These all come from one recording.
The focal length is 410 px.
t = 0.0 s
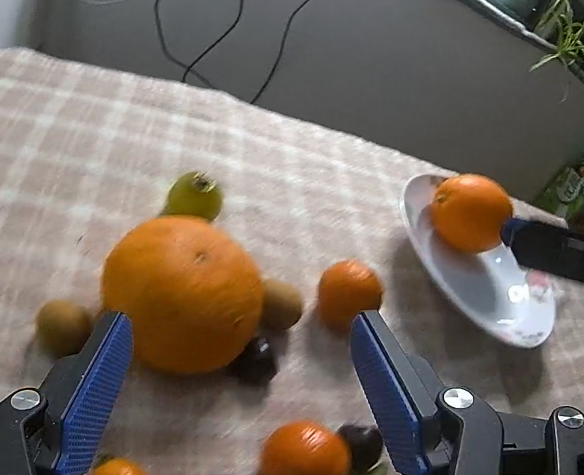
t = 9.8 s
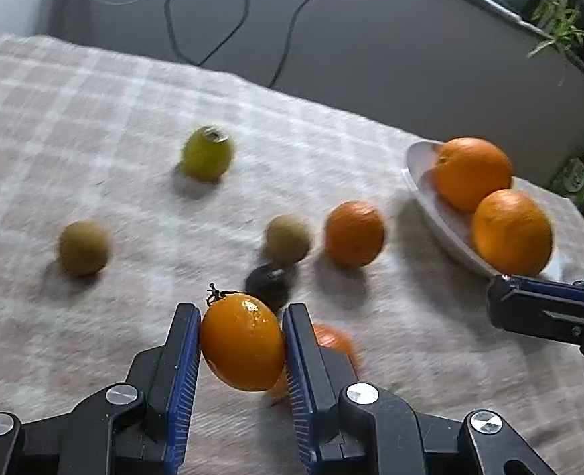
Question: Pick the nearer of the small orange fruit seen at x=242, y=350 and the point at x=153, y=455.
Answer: the point at x=153, y=455

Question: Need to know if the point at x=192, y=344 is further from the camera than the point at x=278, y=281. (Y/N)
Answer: N

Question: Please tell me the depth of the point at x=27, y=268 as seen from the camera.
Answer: about 16.6 centimetres

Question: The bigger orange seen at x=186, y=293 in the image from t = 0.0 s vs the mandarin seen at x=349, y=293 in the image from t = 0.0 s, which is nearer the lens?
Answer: the bigger orange

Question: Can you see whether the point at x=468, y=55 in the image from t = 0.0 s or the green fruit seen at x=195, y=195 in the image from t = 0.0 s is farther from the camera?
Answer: the point at x=468, y=55 in the image from t = 0.0 s

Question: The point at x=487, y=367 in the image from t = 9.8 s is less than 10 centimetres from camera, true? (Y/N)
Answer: N

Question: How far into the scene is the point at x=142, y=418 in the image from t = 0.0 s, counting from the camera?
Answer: about 16.1 centimetres

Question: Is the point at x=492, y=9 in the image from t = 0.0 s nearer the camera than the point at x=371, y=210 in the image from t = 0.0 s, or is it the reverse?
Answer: the point at x=371, y=210 in the image from t = 0.0 s

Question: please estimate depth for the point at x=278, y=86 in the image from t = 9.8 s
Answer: about 68.2 centimetres

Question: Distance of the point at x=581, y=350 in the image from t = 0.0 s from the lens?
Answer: about 35.4 centimetres

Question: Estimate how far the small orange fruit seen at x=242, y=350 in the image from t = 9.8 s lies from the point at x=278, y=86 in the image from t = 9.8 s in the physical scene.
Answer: about 64.4 centimetres

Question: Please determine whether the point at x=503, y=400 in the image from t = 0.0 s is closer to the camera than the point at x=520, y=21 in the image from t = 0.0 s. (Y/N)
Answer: Y

